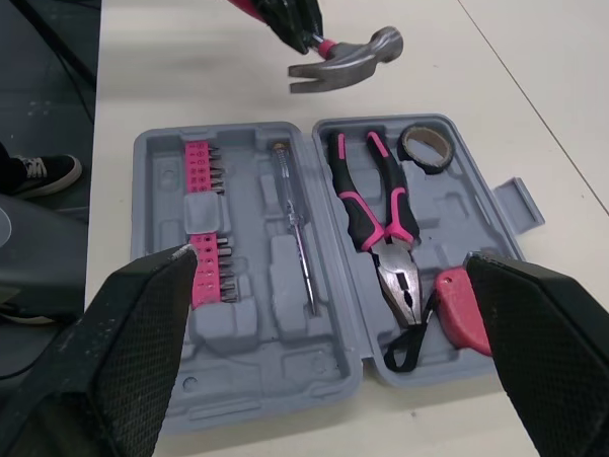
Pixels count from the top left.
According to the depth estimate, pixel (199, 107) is 324 millimeters from the camera.
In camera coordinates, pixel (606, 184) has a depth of 330 millimeters.
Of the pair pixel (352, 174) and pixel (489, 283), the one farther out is pixel (352, 174).
